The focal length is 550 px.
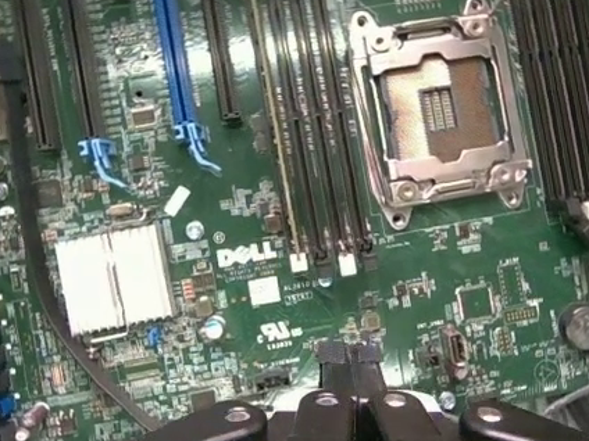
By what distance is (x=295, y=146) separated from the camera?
0.819 ft

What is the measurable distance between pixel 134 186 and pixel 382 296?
125mm

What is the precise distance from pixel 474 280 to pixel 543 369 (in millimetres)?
55

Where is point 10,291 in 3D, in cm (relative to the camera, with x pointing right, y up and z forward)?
(-12.7, -3.2, 25.1)

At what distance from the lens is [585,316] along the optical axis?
0.831ft

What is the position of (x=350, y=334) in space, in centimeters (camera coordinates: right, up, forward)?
(2.6, -5.3, 25.6)

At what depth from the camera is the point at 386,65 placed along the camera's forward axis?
247 mm

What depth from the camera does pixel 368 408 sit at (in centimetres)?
11.4

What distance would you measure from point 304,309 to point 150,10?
0.510 ft

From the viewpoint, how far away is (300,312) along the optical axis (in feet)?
0.835

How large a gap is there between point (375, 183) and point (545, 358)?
0.117 meters

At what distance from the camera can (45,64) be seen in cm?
24.6

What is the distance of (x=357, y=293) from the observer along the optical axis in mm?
255

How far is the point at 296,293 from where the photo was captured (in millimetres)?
254

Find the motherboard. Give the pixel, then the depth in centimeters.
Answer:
(474, 297), 25.7 centimeters

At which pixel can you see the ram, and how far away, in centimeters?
[270, 106], 24.8 centimeters

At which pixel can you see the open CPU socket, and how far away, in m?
(439,111), 0.252 m
